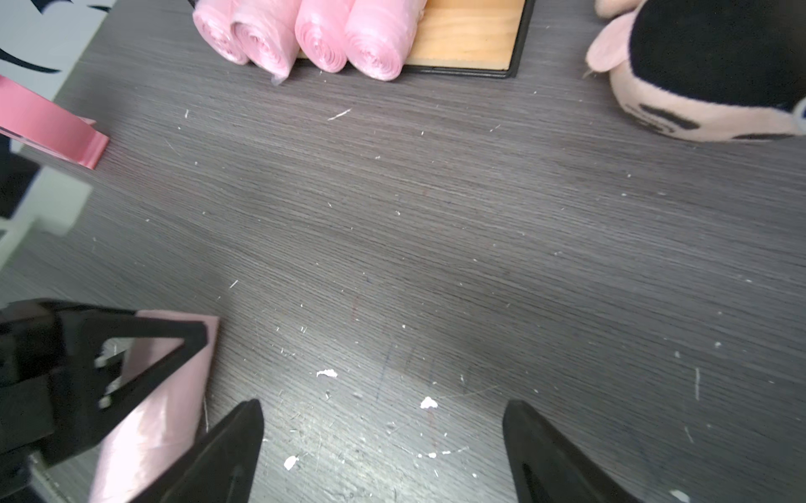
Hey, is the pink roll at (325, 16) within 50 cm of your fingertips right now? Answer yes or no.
yes
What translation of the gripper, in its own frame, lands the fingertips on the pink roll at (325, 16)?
5.1 cm to the left / 14.5 cm up / 21.2 cm forward
